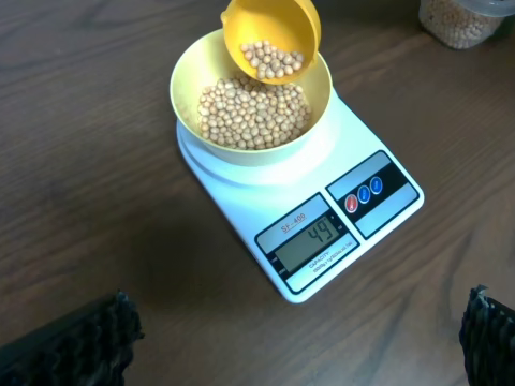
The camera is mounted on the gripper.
The move that takes the tool tip to the bright yellow scoop at pixel (271, 31), in its own frame, is 0.9 in to the left, 2.6 in up and 8.5 in forward.
